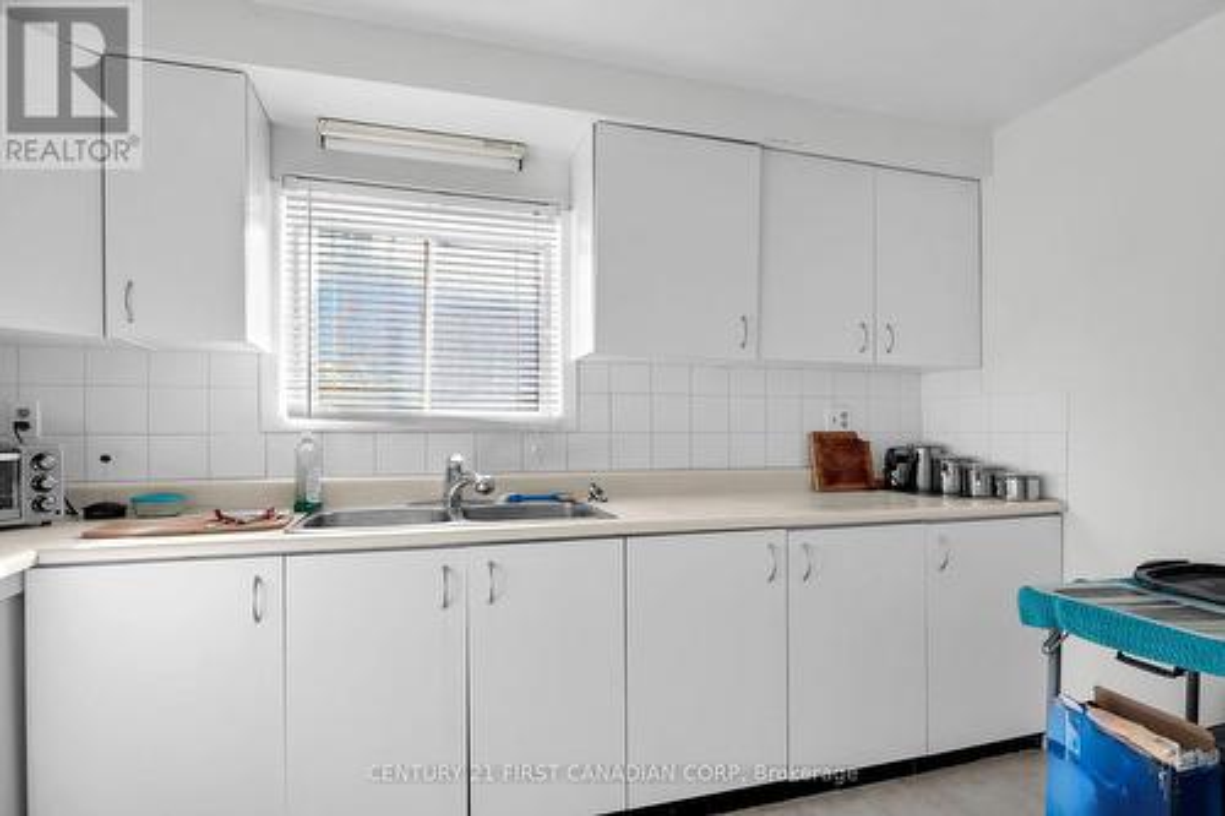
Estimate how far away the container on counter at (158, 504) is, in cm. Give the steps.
Edges: (129, 506), (187, 503)
Real size ≈ 17.8 cm
Size in pixels = √((187 - 129)² + (506 - 503)²) = 58 px
Focal length ≈ 640 px
Distance = focal length × real size / size in pixels = 640 × 17.8 / 58 = 196.4 cm
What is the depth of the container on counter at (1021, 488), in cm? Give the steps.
Edges: (996, 486), (1042, 486)
Real size ≈ 16.7 cm
Size in pixels = 1042 - 996 = 46 px
Distance = focal length × real size / size in pixels = 640 × 16.7 / 46 = 232.3 cm
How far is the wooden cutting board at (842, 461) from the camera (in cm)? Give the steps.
Edges: (809, 461), (874, 461)
Real size ≈ 27.4 cm
Size in pixels = 874 - 809 = 65 px
Distance = focal length × real size / size in pixels = 640 × 27.4 / 65 = 269.8 cm
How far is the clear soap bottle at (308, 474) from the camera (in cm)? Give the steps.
Edges: (308, 434), (308, 514)
Real size ≈ 25.9 cm
Size in pixels = 514 - 434 = 80 px
Distance = focal length × real size / size in pixels = 640 × 25.9 / 80 = 207.2 cm
